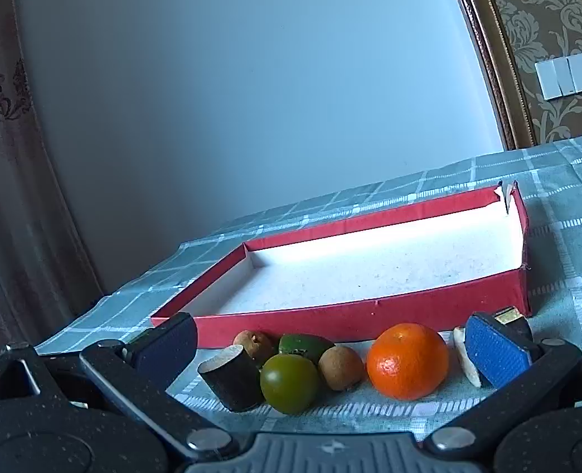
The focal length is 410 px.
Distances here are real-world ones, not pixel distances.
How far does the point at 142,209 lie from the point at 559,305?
1094 millimetres

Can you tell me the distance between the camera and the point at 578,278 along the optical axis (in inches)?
9.10

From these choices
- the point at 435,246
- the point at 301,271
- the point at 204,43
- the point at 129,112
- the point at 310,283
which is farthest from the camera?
the point at 129,112

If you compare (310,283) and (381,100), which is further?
(381,100)

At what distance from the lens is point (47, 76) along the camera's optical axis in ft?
3.53

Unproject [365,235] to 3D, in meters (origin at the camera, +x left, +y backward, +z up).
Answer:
(-0.080, -0.442, 0.001)

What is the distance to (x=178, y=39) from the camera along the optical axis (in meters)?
0.98

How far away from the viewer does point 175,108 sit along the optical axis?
1.03m

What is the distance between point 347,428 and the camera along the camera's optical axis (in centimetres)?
19.9

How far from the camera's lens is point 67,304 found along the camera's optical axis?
1111mm

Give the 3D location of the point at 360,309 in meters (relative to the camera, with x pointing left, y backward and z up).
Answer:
(-0.043, -0.260, -0.046)

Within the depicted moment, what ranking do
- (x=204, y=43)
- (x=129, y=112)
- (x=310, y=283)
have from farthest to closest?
(x=129, y=112) → (x=204, y=43) → (x=310, y=283)

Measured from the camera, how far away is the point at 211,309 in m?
0.42

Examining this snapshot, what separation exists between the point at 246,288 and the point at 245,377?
20.7 cm

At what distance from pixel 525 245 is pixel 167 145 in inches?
38.86

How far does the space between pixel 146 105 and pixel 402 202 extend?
791 mm

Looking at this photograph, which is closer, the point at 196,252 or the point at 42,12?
the point at 196,252

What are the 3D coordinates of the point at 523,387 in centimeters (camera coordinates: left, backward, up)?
(-4.3, -6.7, -3.0)

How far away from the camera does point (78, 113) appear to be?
1.09 m

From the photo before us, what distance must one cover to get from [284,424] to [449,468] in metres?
0.19

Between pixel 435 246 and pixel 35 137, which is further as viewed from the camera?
pixel 35 137

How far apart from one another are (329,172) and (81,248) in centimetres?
78.7

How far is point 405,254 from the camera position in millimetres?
386
